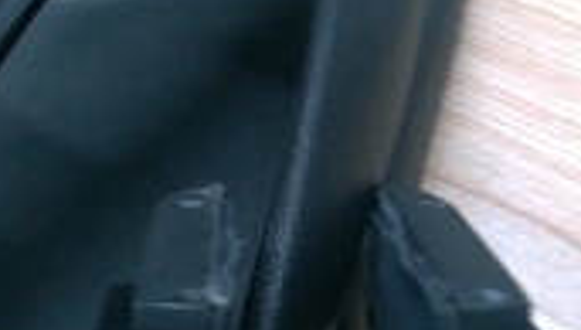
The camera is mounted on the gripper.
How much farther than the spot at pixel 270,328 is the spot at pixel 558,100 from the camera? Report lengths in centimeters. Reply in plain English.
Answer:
Close to 7.5 centimeters.
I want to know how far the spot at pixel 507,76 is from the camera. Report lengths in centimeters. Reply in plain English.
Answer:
Maybe 16.4 centimeters.
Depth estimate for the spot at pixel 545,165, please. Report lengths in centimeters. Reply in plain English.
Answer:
Approximately 15.1 centimeters.
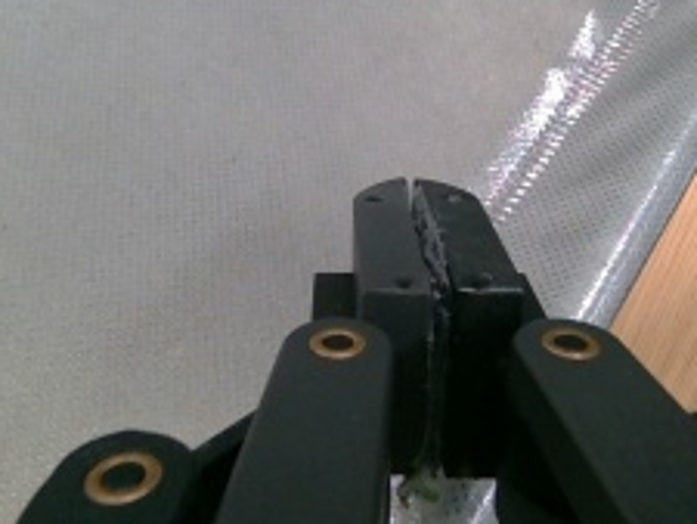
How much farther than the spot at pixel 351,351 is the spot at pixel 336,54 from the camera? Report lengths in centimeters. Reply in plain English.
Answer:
Close to 6.8 centimeters.
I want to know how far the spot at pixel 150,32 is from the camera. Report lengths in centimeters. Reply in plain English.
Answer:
Maybe 13.8 centimeters.
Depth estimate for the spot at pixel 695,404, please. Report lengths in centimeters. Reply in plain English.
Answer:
Approximately 31.3 centimeters.
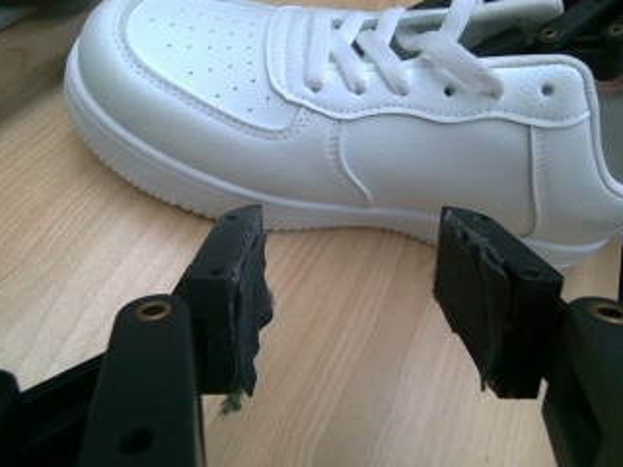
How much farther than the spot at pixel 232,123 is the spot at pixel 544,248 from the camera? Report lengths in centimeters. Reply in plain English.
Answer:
Close to 3.0 centimeters.
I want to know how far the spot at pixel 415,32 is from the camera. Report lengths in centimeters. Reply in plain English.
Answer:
Maybe 16.7 centimeters.
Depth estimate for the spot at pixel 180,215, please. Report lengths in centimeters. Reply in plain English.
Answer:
Approximately 19.0 centimeters.
